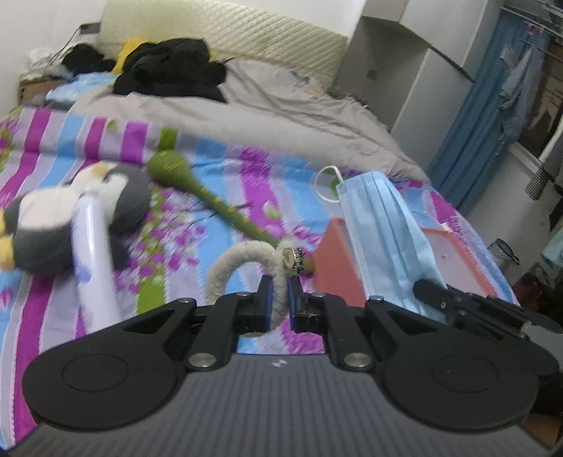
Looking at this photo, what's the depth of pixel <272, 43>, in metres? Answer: About 1.63 m.
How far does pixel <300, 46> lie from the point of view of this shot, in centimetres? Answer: About 169 cm.
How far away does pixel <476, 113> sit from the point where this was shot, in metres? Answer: About 1.82 m.
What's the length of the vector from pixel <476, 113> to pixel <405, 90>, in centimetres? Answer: About 85 cm.
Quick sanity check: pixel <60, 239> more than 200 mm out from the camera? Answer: Yes.
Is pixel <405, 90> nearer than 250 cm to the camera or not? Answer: Yes.
